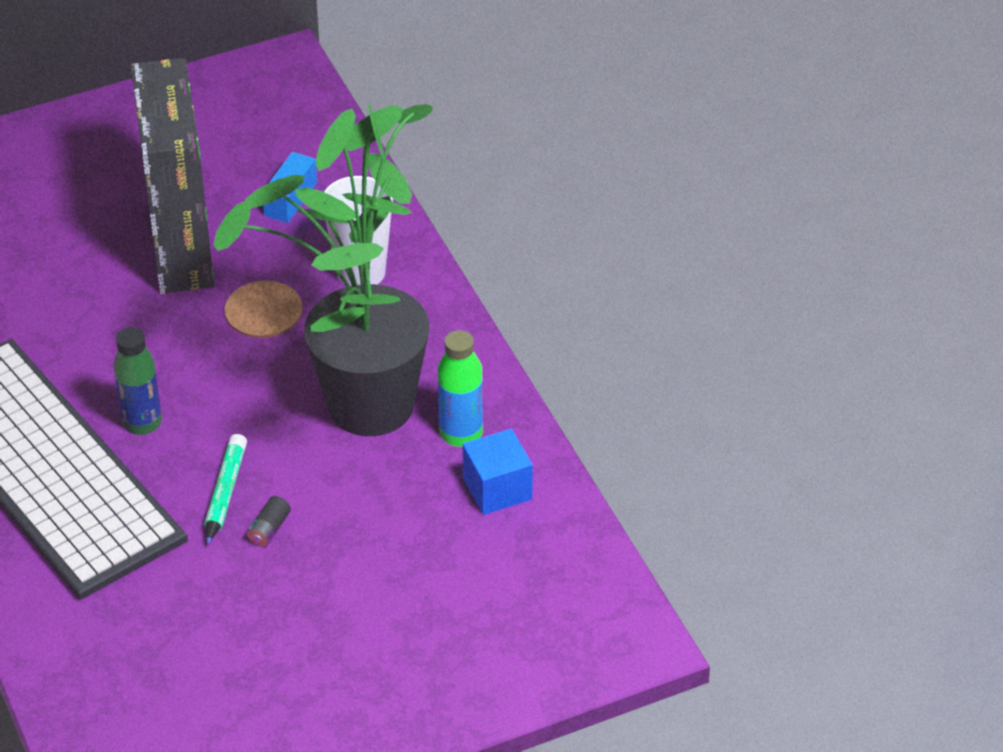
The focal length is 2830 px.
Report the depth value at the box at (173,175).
Its depth is about 10.0 ft.

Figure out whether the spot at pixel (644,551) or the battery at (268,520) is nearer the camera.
The battery at (268,520) is nearer.

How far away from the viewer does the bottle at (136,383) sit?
Its depth is about 9.8 ft.

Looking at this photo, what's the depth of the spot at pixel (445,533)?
9.6 ft.

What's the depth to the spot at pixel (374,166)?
The depth is 9.6 ft.

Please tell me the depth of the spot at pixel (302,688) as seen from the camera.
Maybe 9.2 ft.

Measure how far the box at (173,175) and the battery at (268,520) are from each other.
Approximately 1.3 ft.

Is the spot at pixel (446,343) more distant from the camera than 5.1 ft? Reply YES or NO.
YES

